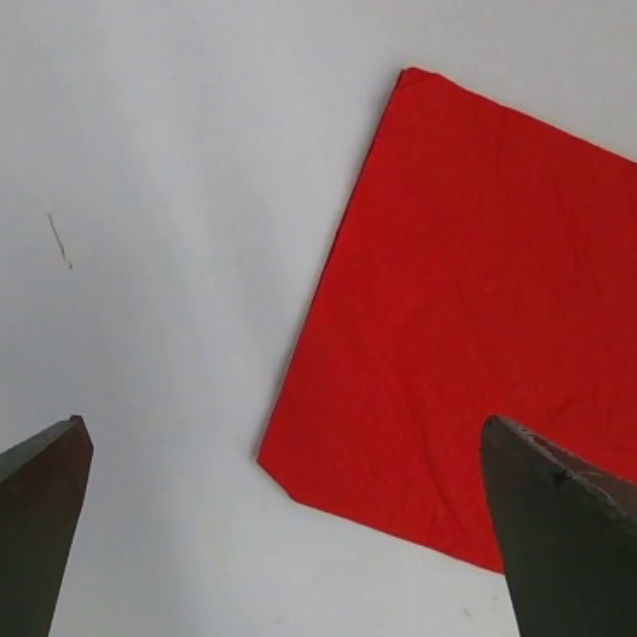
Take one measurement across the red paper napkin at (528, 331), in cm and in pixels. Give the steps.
Physical size ≈ 19.7 cm
Endpoints: (447, 553), (597, 148)
Size in pixels = √((597 − 447)² + (553 − 148)²) = 432 px
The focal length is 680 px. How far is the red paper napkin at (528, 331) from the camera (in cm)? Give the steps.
Distance = focal length × physical size / size in pixels = 680 × 19.7 / 432 = 31.0 cm
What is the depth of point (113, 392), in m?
0.287
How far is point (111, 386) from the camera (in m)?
0.287
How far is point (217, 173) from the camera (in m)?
0.292
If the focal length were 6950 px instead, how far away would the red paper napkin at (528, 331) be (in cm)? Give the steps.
Distance = focal length × physical size / size in pixels = 6950 × 19.7 / 432 = 316.9 cm
